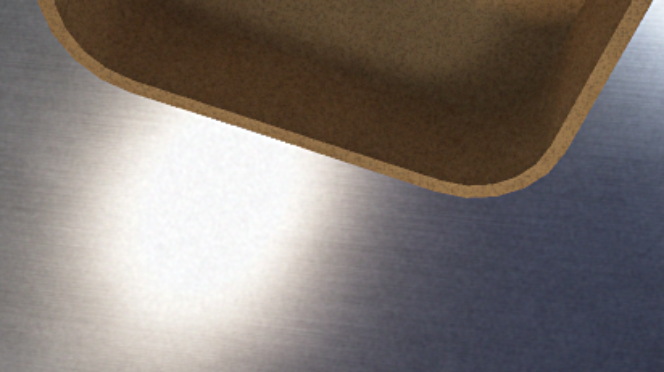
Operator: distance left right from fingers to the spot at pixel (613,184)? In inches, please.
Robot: Right: 3.1 inches
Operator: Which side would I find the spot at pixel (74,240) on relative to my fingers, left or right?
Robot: Left
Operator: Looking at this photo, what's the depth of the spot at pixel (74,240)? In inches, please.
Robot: About 15.0 inches
